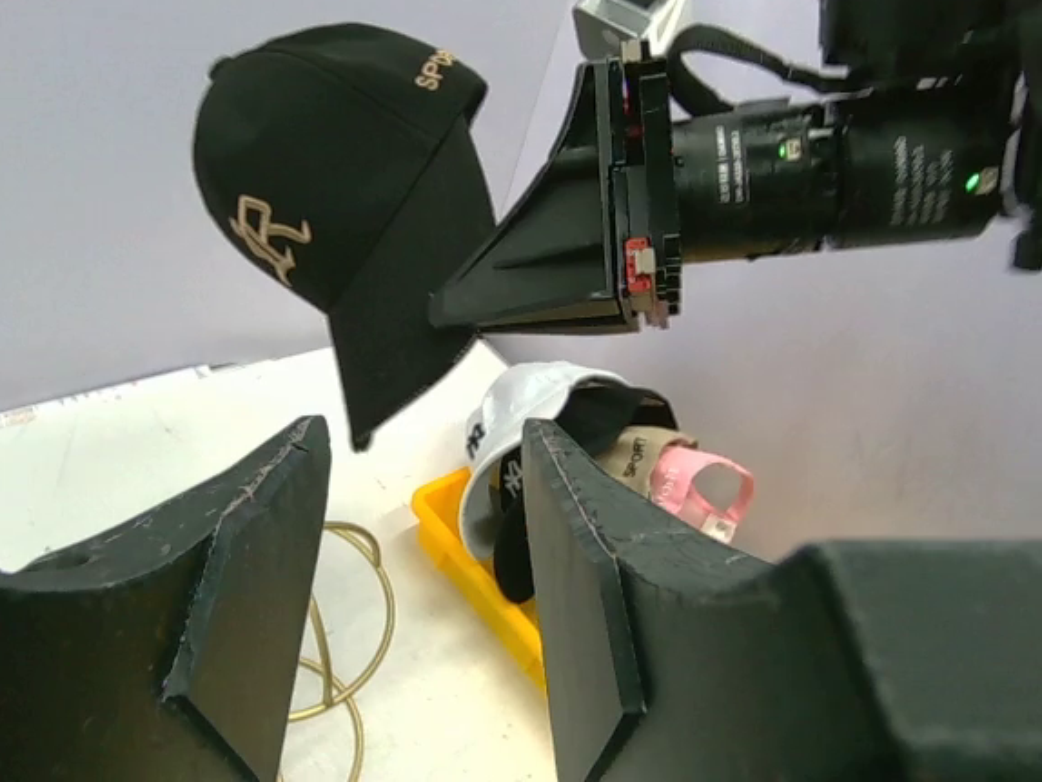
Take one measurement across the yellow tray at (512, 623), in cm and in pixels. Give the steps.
True size ≈ 19.2 cm
Edge pixels: (432, 483), (526, 674)
Size in pixels = √((526 - 432)² + (674 - 483)²) = 213 px
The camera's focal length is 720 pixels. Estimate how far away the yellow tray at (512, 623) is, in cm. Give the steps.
Distance = focal length × true size / size in pixels = 720 × 19.2 / 213 = 64.9 cm
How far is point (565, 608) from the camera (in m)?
0.09
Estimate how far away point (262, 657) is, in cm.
10.2
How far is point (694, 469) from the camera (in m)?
0.62
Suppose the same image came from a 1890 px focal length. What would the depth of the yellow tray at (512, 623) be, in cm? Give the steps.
Distance = focal length × true size / size in pixels = 1890 × 19.2 / 213 = 170.4 cm
